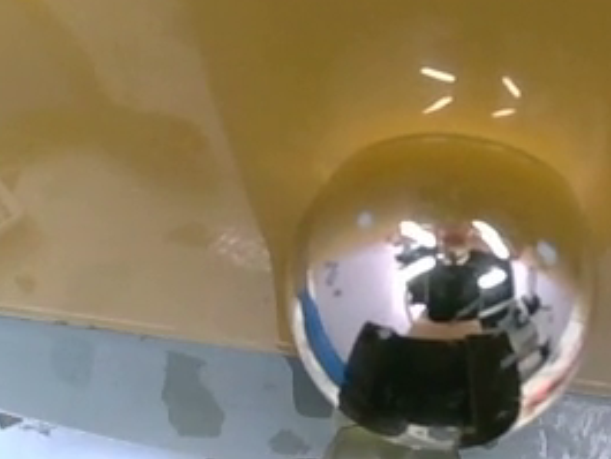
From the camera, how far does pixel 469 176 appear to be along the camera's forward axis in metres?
0.116

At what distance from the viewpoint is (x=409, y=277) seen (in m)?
0.115

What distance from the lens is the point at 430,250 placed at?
114 mm

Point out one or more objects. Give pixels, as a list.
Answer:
- larger chrome ball (439,301)

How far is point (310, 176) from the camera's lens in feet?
0.417
